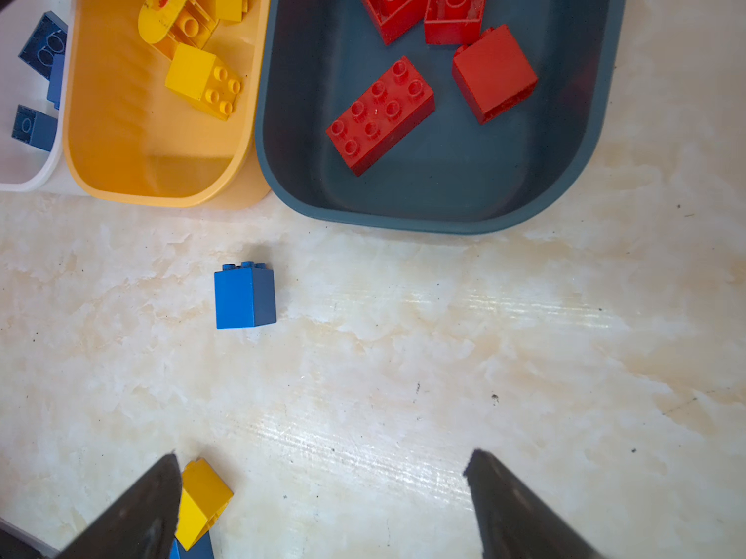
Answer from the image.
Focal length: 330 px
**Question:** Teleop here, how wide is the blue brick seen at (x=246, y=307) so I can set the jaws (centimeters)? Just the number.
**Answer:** 4.2

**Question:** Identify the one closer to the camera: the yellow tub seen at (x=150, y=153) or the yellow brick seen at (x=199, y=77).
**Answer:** yellow brick

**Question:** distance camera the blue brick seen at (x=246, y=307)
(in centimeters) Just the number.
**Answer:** 22.8

